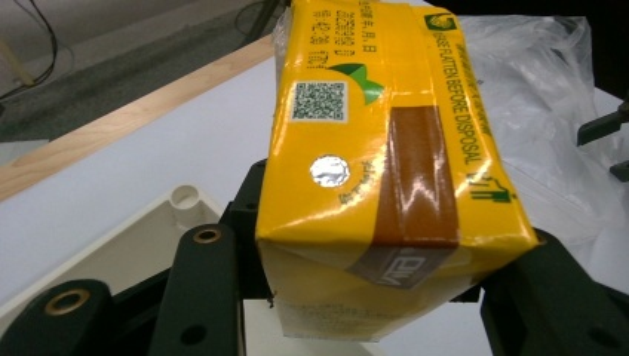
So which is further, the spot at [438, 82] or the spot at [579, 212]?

The spot at [579, 212].

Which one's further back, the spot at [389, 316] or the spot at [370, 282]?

The spot at [389, 316].

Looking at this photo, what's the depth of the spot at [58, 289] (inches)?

2.4 inches.

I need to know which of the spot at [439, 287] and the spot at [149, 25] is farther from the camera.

The spot at [149, 25].

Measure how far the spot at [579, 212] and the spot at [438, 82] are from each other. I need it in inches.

14.1 inches.

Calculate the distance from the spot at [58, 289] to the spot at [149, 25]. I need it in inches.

69.8 inches.

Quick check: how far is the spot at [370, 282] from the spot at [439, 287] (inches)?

0.6 inches.

